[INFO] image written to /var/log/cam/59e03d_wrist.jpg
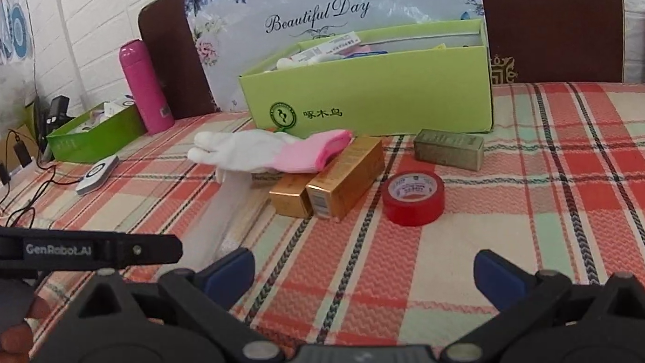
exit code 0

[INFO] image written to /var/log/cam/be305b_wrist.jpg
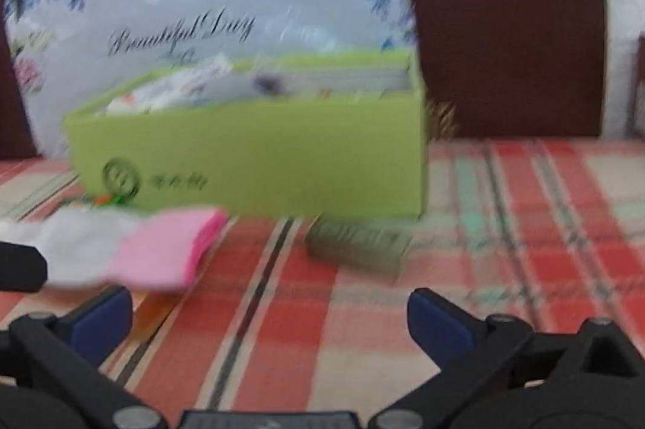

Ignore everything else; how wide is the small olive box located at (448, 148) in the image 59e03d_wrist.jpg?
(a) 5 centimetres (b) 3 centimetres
b
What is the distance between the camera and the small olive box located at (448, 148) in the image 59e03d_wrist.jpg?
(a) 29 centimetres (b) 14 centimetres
a
